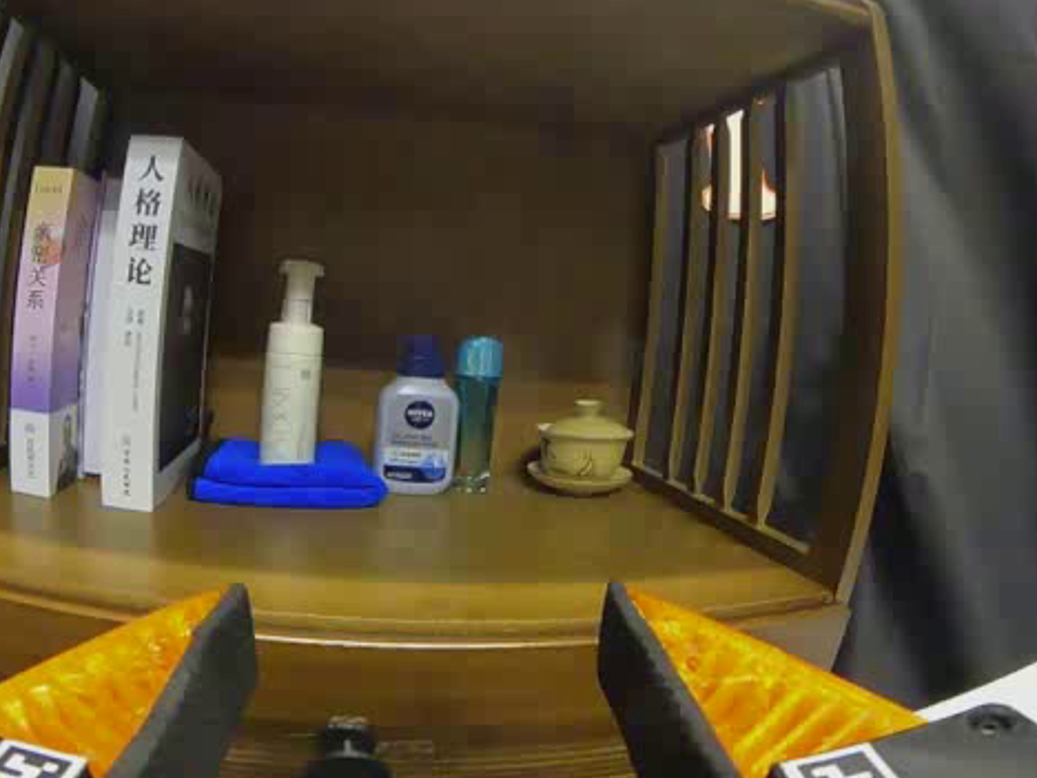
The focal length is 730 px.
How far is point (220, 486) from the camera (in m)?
0.452
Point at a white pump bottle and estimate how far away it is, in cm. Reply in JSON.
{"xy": [289, 340], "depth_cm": 53.3}
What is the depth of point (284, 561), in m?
0.363
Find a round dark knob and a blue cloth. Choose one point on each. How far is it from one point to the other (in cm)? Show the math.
Round dark knob: at (348, 772), depth ≈ 25.0 cm
Blue cloth: at (329, 484), depth ≈ 47.8 cm
Difference across the image ≈ 9.9 cm
Depth difference = 47.8 − 25.0 = 22.8 cm
Straight-line distance = √(difference across the image² + depth difference²) = √(9.9² + 22.8²) = 24.9 cm
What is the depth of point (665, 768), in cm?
9.1
